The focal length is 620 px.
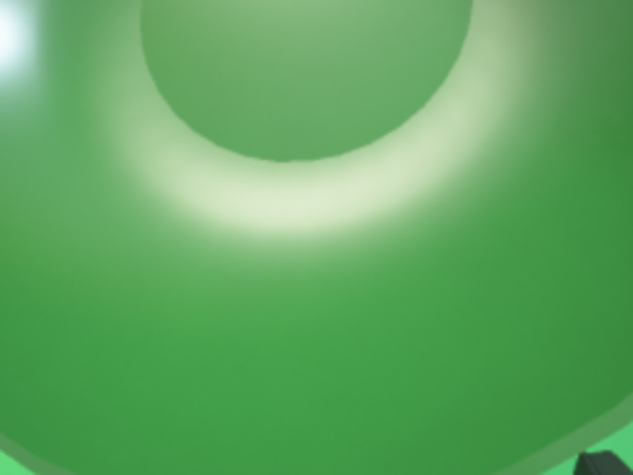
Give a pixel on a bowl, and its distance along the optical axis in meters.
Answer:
[324,103], 0.130 meters

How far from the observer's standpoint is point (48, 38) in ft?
0.446

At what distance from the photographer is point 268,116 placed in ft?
0.435

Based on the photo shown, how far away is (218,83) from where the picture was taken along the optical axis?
13.5 centimetres

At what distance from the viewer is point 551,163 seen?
0.108 m

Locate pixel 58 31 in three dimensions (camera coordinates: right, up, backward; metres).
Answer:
(-0.063, 0.050, -0.137)

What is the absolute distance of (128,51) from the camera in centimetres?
14.0

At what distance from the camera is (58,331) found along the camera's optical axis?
0.354 ft

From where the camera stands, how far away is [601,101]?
0.105 meters

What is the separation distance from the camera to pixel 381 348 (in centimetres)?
10.3
